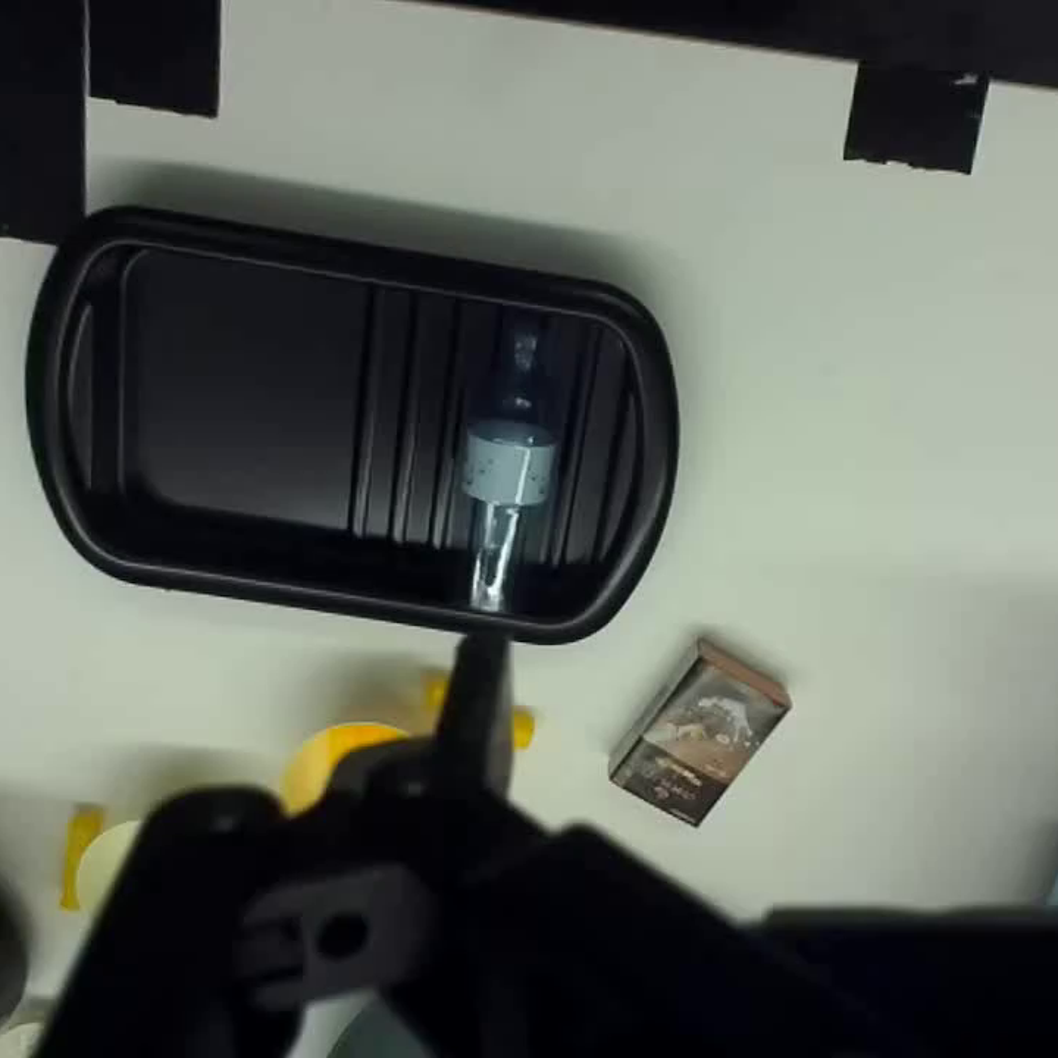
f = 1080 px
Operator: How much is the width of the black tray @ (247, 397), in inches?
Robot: 5.9 in.
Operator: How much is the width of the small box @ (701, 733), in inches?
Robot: 2.1 in.
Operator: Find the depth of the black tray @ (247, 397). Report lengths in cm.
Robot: 44.9 cm.
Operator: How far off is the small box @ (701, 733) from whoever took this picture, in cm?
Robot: 47.6 cm.
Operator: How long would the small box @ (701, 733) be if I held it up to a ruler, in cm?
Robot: 8.0 cm.
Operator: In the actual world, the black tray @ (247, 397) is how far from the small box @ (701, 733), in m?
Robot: 0.242 m.
